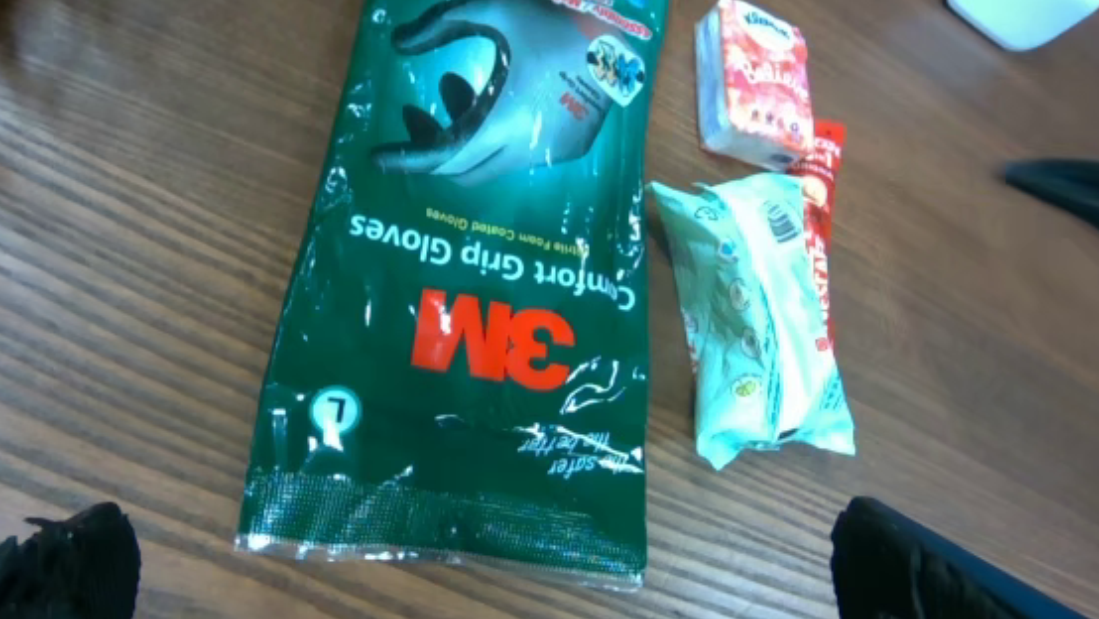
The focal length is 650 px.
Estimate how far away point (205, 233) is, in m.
0.22
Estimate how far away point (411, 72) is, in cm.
24.4
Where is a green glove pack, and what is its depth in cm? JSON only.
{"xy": [447, 447], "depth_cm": 21.5}
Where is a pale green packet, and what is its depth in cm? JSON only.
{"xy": [768, 379], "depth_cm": 24.4}
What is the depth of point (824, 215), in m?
0.32
